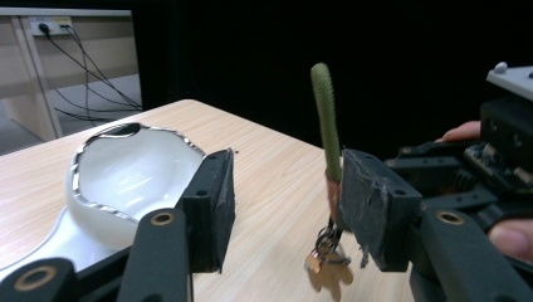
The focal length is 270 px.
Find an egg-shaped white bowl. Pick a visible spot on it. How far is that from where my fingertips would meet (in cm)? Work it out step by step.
Where the fingertips would meet: pixel (289, 169), depth ≈ 11.4 cm
Egg-shaped white bowl: pixel (136, 162), depth ≈ 31.0 cm
Forward = object depth - fingertip depth = 31.0 - 11.4 = 19.6 cm
Right of the fingertips ≈ -15.8 cm
Down from the fingertips ≈ 0.6 cm
Total distance = √(forward² + right² + down²) = √(19.6² + (-15.8)² + 0.6²) = 25.2 cm
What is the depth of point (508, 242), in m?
0.13
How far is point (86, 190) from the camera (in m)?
0.24
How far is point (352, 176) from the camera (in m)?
0.10
